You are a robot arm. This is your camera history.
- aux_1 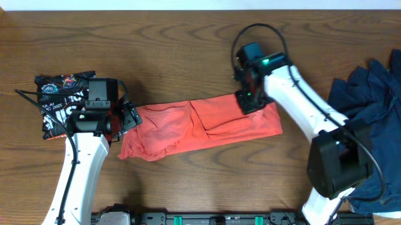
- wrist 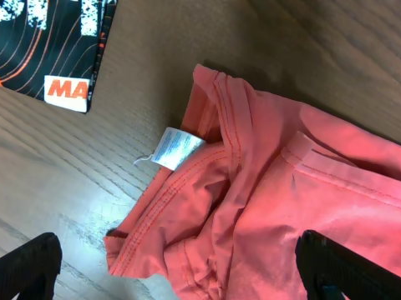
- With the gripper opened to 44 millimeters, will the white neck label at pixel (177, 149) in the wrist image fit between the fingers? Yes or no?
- yes
